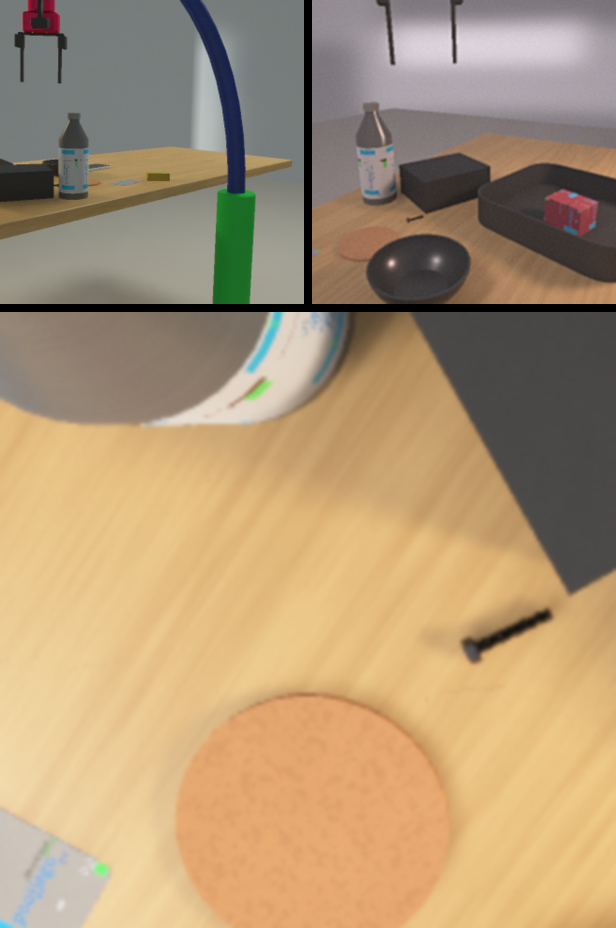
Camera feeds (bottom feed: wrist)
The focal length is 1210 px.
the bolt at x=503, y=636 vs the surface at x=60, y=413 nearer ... surface at x=60, y=413
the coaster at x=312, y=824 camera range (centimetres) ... 41
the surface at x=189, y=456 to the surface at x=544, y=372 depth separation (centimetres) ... 9
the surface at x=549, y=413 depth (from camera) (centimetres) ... 31
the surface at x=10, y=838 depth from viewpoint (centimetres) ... 43
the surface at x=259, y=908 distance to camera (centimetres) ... 42
